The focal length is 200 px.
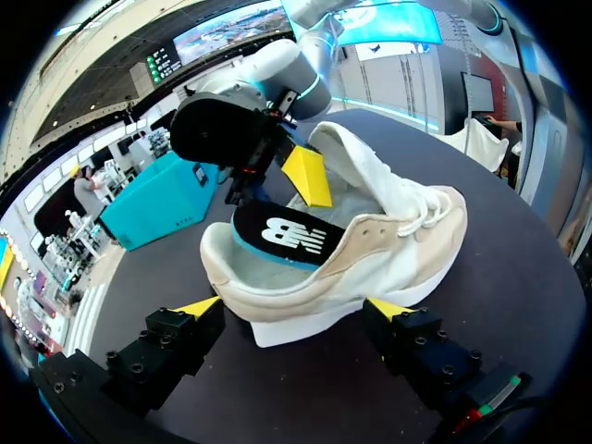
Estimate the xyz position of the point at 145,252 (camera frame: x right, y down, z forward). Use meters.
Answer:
(-0.365, 0.065, 0.377)

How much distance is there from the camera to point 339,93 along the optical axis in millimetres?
5084

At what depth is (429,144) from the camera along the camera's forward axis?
384mm

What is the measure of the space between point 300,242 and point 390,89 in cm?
457.3

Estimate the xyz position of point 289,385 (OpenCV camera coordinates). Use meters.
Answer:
(-0.004, 0.145, 0.136)

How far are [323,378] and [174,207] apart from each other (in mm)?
402

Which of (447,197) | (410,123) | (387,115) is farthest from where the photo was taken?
(387,115)

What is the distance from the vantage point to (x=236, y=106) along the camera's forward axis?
0.469ft

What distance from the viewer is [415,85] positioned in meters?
2.258

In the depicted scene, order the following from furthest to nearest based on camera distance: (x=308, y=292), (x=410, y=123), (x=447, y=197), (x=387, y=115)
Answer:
(x=387, y=115) > (x=410, y=123) > (x=447, y=197) > (x=308, y=292)

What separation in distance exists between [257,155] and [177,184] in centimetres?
25.9

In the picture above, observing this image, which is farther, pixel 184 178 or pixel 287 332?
pixel 184 178

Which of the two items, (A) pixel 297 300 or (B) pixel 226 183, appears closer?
(A) pixel 297 300

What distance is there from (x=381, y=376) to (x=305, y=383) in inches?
2.67

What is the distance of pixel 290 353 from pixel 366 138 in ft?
1.763

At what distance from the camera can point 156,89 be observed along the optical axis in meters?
4.655

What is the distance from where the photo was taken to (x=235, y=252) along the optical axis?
0.483 ft

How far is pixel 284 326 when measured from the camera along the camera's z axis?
0.154 meters

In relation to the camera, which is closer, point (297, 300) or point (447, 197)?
point (297, 300)

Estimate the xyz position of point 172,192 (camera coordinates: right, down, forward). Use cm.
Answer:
(-24.7, -6.9, 33.9)

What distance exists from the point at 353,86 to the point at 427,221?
599.8 cm

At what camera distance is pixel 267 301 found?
0.400 feet

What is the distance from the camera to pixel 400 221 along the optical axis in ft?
0.385
